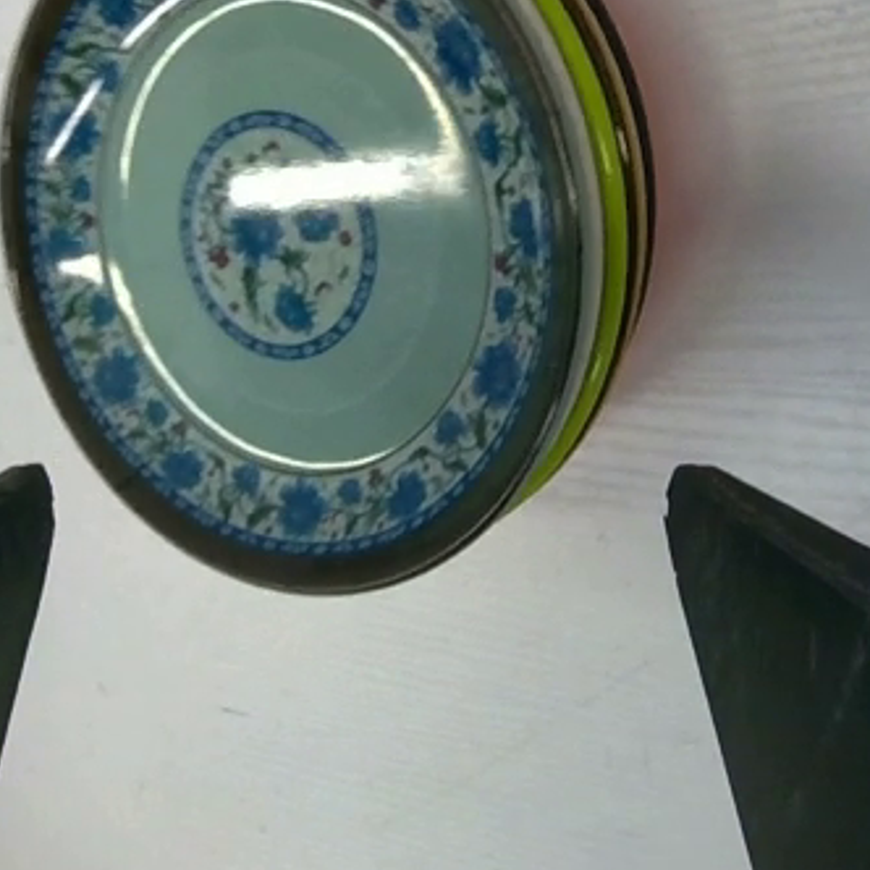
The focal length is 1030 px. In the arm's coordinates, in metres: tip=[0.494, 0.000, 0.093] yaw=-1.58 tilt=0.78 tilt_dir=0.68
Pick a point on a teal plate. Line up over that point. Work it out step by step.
Teal plate: pixel (292, 239)
Going straight down, the gripper lands at: (508, 390)
Error right in the picture ≈ -0.054 m
Error up in the picture ≈ 0.023 m
Picture right, in the arm's axes = (cos(yaw), sin(yaw)) = (cos(-1.58), sin(-1.58)) = (-0.009, -1.000)
Picture up, in the arm's axes = (-sin(yaw), cos(yaw)) = (1.000, -0.009)
Move = error right × picture right + error up × picture up = -0.054 × (-0.009, -1.000) + 0.023 × (1.000, -0.009) = (0.023, 0.054) m
Goal = tip + move = (0.494, 0.000) + (0.023, 0.054) = (0.517, 0.054) m
Distance to move = √(0.023² + 0.054²) = 0.059 m
Already lined up (within 0.02 m)? 0.059 ≥ 0.02, so no
